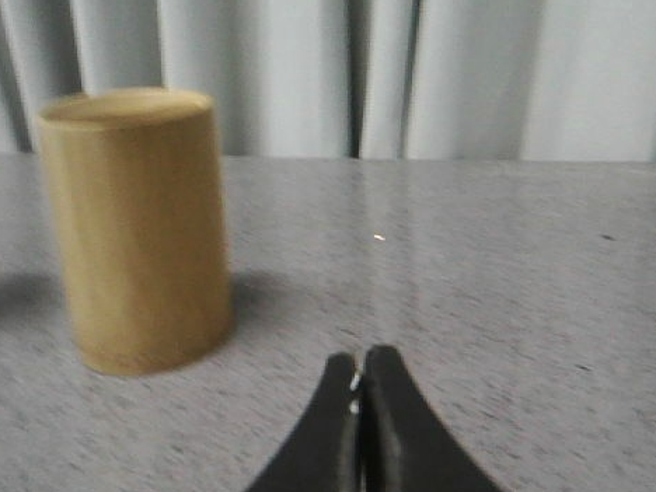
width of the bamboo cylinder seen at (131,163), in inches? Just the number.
2.9
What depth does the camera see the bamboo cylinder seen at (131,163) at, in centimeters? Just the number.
29.8
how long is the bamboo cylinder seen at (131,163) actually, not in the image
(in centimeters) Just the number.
14.5
